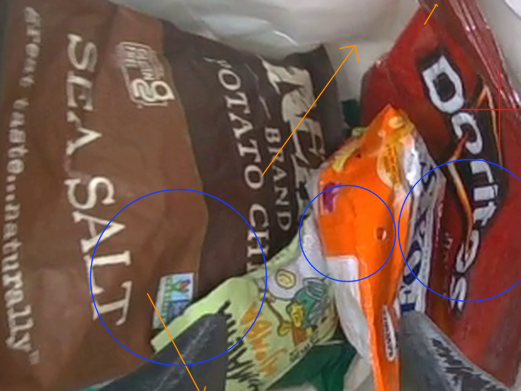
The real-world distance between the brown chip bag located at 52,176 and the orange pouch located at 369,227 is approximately 13 centimeters.
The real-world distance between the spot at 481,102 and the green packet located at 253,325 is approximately 15 centimeters.
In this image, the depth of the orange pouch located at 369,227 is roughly 27 centimeters.
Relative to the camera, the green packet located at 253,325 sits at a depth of 31 centimeters.
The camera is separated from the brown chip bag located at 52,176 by 26 centimeters.
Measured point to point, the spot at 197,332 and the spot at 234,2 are 24 centimeters apart.
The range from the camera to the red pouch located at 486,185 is 29 centimeters.
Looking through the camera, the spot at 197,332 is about 13 centimeters away.
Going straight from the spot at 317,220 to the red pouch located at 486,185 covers 8 centimeters.
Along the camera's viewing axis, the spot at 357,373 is 39 centimeters out.
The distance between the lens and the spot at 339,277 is 30 centimeters.
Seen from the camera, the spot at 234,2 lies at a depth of 34 centimeters.
